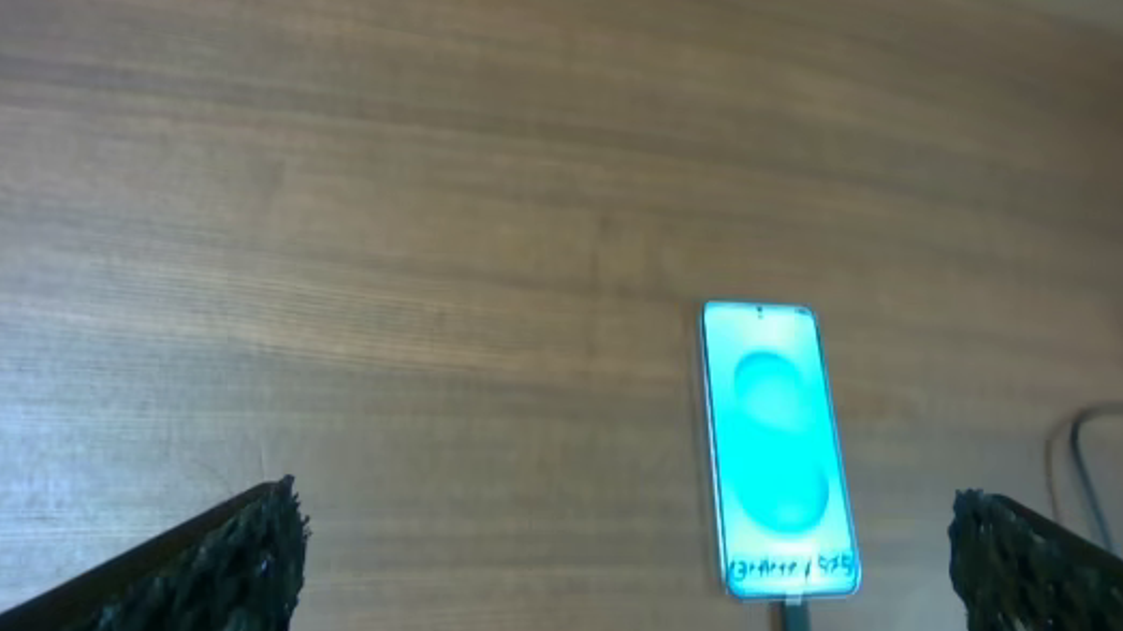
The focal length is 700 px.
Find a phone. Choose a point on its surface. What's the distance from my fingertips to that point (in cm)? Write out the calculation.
Where the fingertips would meet: pixel (634, 525), depth ~ 9.5 cm
Phone: pixel (784, 522), depth ~ 33.5 cm
Forward = object depth - fingertip depth = 33.5 - 9.5 = 24.0 cm
Right of the fingertips ~ 7.0 cm
Down from the fingertips ~ 8.4 cm
Straight-line distance = sqrt(forward**2 + right**2 + down**2) = sqrt(24.0**2 + 7.0**2 + 8.4**2) = 26.4 cm
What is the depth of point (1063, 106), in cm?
57.5
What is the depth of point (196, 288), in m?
0.31
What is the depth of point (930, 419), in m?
0.40
